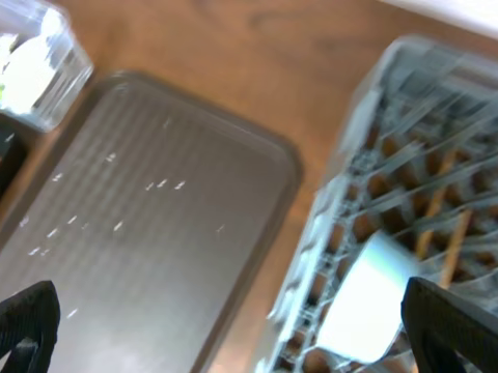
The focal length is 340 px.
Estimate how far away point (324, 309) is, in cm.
37.5
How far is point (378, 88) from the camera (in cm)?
33.5
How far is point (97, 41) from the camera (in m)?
0.477
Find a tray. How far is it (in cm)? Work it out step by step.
Position in the image: (145, 228)
Edges: (27, 191), (240, 299)
Size in pixels = √((240 − 27)² + (299 − 191)²) = 239 px
True size ≈ 30.0 cm
Distance from the camera = focal length × true size ÷ size in pixels = 340 × 30.0 ÷ 239 = 42.7 cm
